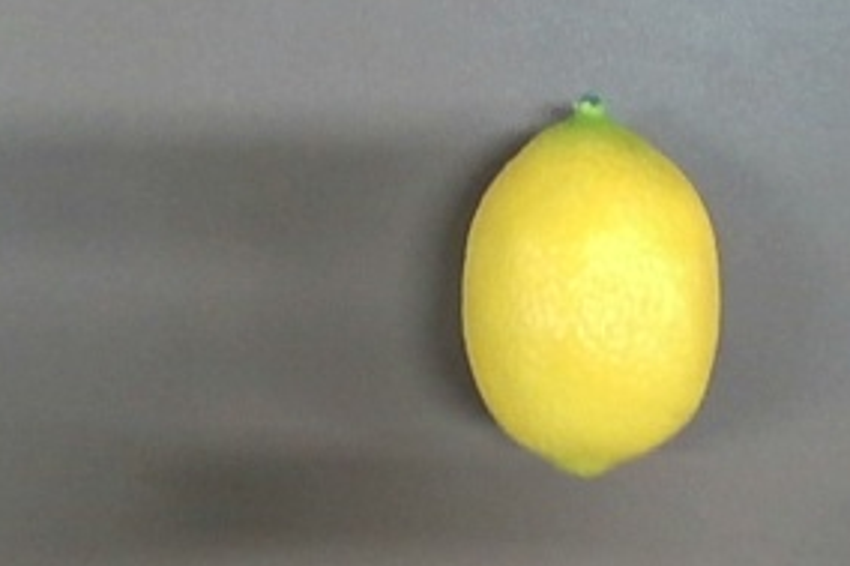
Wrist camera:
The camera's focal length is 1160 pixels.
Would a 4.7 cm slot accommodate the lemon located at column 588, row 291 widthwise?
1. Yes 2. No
2. No
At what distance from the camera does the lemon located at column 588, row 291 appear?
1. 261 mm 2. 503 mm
1. 261 mm
